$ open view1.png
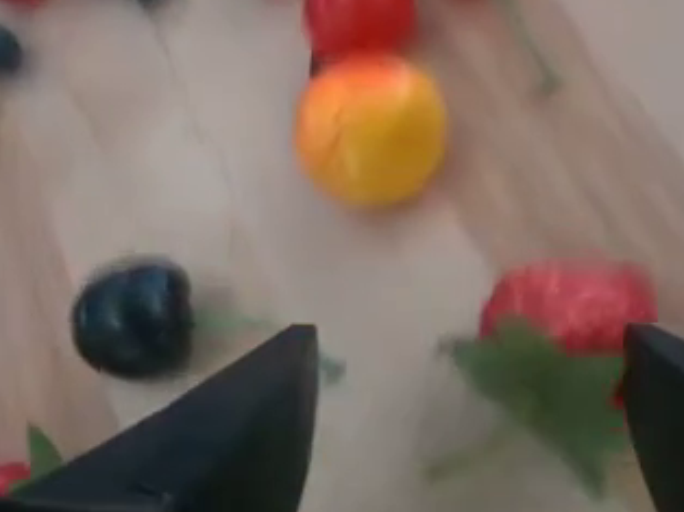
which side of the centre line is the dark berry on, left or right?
Left
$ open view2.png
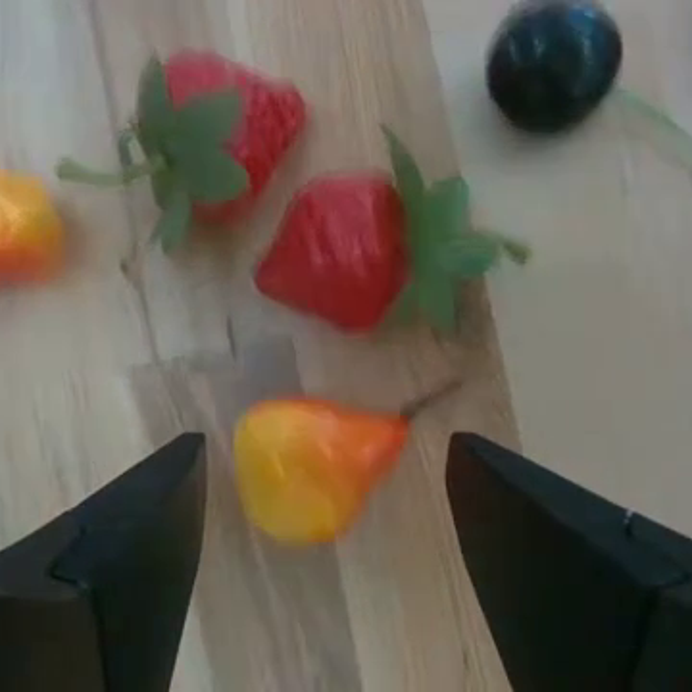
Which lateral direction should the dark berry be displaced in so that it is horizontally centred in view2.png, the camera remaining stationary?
Left
